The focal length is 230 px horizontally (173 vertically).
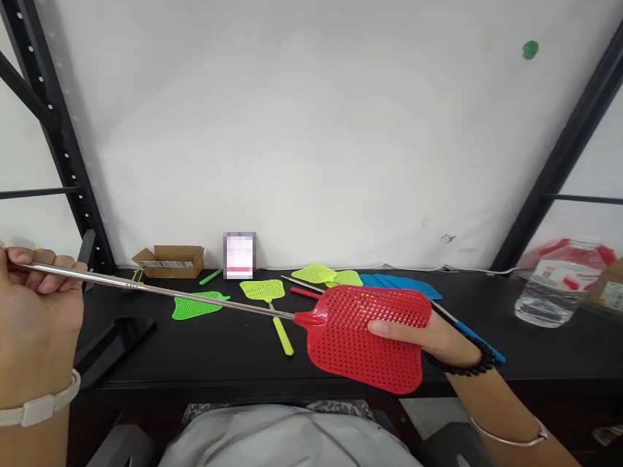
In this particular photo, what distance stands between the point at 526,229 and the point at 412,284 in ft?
1.320

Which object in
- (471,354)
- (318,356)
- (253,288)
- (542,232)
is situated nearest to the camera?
(318,356)

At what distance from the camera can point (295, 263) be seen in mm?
688

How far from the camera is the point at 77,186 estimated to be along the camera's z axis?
1.524 ft

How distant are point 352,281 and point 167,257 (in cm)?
52.3

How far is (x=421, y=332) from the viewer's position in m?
0.193

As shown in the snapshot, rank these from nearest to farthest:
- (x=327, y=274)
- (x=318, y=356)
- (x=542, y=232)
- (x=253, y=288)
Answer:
(x=318, y=356) < (x=253, y=288) < (x=327, y=274) < (x=542, y=232)

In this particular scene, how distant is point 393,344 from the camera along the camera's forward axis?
202mm

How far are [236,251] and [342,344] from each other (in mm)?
491

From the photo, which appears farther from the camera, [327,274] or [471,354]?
[327,274]

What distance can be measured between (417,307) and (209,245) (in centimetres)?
55.3

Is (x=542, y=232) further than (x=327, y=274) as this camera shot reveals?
Yes

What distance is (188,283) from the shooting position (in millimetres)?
539

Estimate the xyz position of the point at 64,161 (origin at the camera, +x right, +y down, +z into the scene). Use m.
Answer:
(-0.550, -0.215, 0.446)

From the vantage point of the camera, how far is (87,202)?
50.0cm

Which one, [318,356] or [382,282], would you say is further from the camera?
[382,282]

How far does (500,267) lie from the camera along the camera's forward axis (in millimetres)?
810

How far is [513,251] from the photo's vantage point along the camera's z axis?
0.787 m

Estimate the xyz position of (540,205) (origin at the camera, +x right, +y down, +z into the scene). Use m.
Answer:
(0.587, -0.096, 0.721)

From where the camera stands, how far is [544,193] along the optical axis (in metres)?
0.708

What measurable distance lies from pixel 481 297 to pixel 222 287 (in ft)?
2.330

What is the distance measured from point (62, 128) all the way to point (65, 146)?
0.045 m

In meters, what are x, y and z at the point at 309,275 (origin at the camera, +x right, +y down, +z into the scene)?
(-0.009, 0.149, 0.624)
